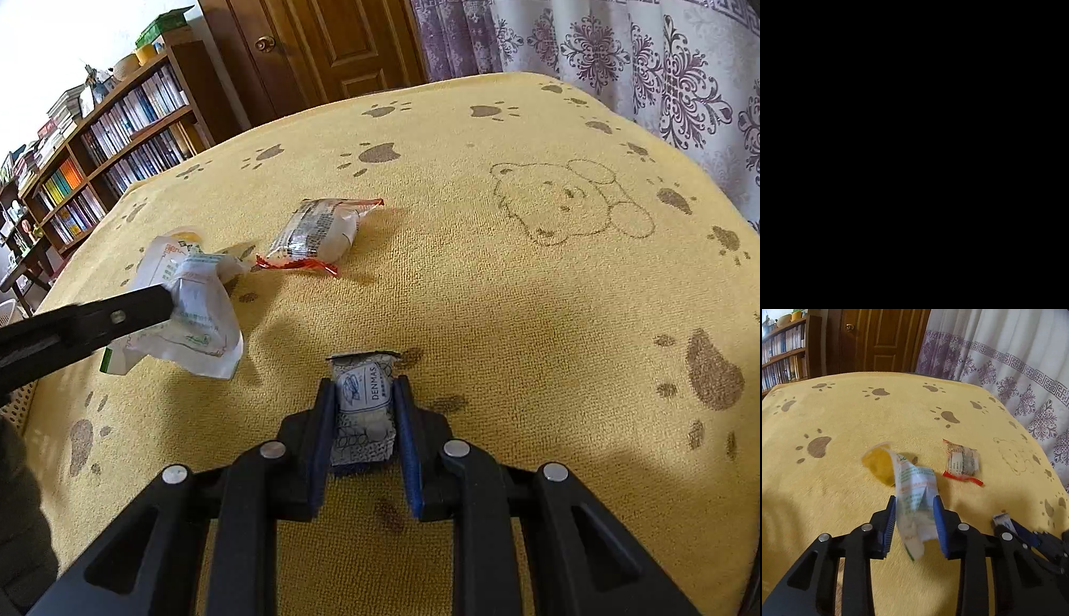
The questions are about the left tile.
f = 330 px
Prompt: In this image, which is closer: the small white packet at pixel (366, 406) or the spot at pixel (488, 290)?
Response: the small white packet at pixel (366, 406)

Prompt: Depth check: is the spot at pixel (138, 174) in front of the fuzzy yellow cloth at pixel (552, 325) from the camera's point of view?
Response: nope

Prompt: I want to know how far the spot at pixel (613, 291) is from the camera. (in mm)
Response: 129 mm

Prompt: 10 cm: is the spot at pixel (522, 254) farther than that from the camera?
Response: yep

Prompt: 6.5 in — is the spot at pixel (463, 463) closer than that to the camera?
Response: yep

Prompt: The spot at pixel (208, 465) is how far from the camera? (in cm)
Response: 12.2 cm

